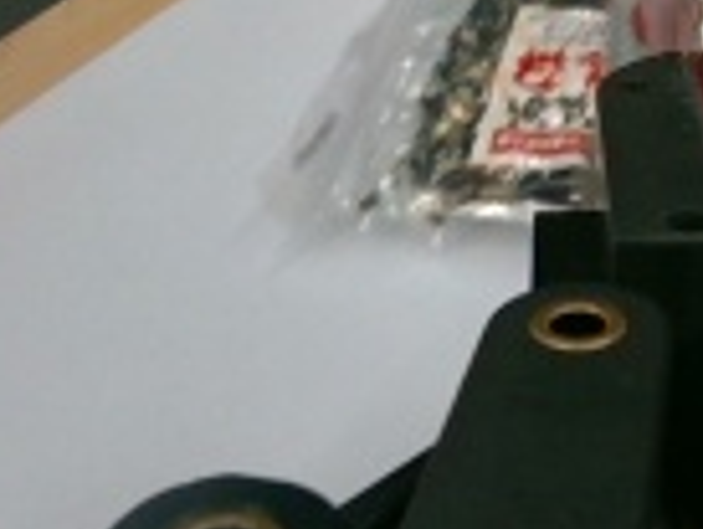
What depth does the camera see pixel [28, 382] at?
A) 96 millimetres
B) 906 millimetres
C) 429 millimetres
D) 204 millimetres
C) 429 millimetres
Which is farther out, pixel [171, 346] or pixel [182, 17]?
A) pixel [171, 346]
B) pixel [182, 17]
B) pixel [182, 17]
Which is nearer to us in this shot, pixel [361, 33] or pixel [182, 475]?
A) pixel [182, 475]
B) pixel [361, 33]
A) pixel [182, 475]
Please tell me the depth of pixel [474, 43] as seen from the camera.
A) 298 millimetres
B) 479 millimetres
B) 479 millimetres
